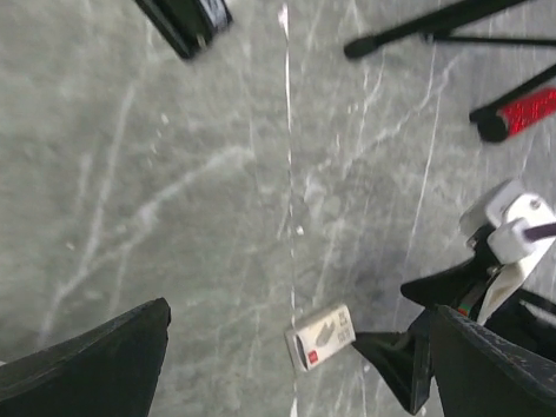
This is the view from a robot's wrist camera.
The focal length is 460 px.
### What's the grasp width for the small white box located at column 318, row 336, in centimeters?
About 3.7 cm.

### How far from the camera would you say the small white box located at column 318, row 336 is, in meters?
About 0.360 m.

